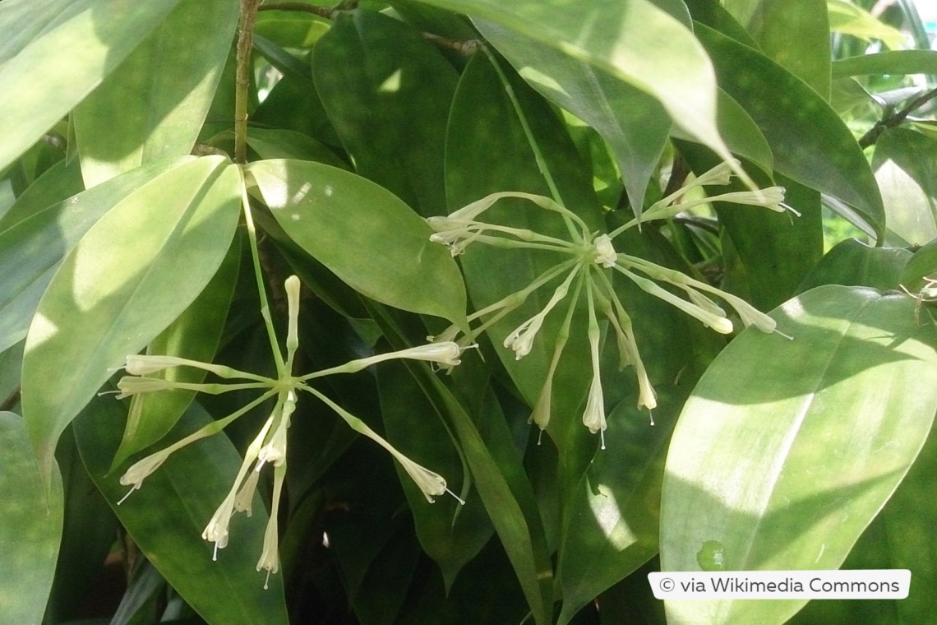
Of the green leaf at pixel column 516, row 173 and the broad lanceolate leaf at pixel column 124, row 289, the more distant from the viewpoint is the green leaf.
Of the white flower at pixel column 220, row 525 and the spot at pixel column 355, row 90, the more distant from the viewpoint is the spot at pixel column 355, row 90.
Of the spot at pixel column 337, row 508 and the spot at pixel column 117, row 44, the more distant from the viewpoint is the spot at pixel column 337, row 508.
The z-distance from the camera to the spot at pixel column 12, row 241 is 43.9 centimetres.
